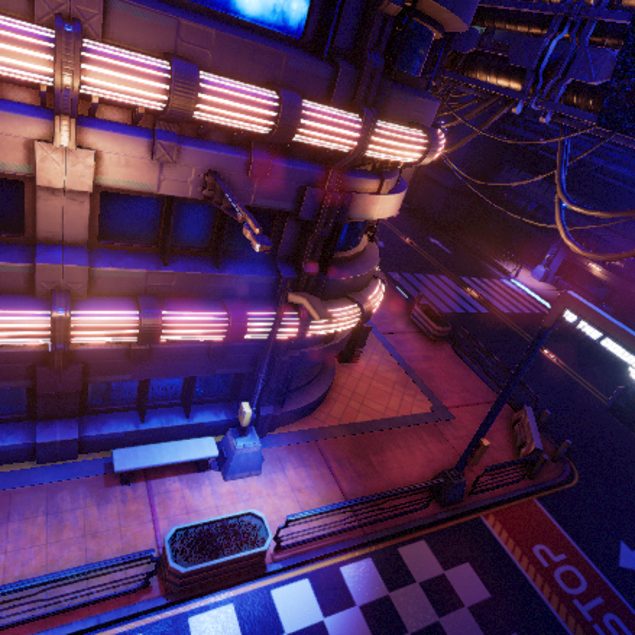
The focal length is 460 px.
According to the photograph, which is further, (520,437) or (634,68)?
(520,437)

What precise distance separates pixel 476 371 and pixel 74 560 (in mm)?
16781

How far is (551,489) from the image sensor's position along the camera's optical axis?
16009mm

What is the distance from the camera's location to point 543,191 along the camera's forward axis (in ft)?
120

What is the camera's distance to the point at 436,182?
4121 centimetres

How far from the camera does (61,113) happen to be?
7.41 metres

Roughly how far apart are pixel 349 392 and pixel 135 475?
7875 mm

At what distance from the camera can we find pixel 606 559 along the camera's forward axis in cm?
1403

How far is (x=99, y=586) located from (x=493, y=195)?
41.2 metres

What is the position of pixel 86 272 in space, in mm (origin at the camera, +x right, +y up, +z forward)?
(-4494, 888, 9179)

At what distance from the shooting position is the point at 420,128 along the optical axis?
34.2 feet

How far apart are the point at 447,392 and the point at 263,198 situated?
12461 mm

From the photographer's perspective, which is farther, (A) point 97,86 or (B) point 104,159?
(B) point 104,159

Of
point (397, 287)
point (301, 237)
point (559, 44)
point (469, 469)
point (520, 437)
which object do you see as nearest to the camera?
point (301, 237)

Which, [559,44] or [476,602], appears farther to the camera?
[559,44]

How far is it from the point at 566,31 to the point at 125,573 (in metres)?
16.6

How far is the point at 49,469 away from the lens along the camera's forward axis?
11344 mm

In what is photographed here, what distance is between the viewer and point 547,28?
12.6m

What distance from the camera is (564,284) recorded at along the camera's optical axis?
35.1m

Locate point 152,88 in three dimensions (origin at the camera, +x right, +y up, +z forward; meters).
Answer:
(-2.55, 3.56, 7.22)

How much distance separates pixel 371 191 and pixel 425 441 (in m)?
9.08

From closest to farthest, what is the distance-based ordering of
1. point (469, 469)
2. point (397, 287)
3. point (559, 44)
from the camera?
1. point (469, 469)
2. point (397, 287)
3. point (559, 44)

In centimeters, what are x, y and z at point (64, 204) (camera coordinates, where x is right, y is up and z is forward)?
(-474, 213, 883)
